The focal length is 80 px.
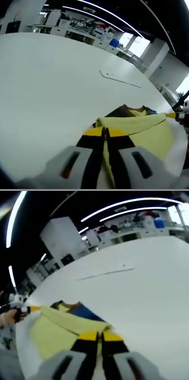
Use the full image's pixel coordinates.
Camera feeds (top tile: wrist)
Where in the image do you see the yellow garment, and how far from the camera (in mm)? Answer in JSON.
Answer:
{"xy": [148, 129], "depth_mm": 190}

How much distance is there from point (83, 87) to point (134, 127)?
175 millimetres

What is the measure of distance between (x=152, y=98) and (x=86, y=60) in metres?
0.46

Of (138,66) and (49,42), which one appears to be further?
(138,66)

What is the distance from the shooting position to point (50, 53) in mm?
307

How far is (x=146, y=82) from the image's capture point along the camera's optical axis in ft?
2.08

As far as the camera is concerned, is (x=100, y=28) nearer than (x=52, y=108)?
No

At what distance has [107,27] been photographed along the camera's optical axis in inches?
210.48

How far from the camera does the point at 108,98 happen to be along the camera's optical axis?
0.25 meters

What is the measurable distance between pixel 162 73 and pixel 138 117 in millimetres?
5482

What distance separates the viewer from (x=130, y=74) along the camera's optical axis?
1.848ft

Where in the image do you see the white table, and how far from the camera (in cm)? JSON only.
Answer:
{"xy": [46, 86], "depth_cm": 17.9}

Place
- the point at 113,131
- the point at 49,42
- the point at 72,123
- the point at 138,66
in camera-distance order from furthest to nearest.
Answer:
the point at 138,66 → the point at 49,42 → the point at 72,123 → the point at 113,131

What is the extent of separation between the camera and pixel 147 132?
180 mm

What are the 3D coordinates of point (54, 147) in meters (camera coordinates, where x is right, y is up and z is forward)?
(-0.065, -0.084, 0.100)

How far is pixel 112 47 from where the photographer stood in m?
2.09

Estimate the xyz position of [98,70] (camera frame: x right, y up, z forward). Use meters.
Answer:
(0.019, 0.108, 0.364)

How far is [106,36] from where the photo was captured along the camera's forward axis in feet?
6.30

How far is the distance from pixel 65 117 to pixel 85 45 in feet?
2.39
